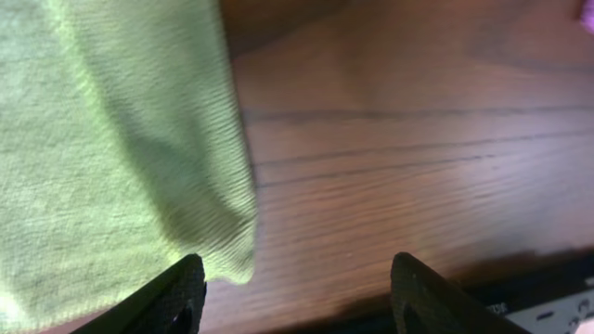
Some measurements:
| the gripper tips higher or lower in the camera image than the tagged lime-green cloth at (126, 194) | lower |
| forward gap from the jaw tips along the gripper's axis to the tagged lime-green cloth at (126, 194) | 4.0 centimetres |
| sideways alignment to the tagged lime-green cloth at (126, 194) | 7.3 centimetres left |
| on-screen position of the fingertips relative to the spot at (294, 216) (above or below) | below |
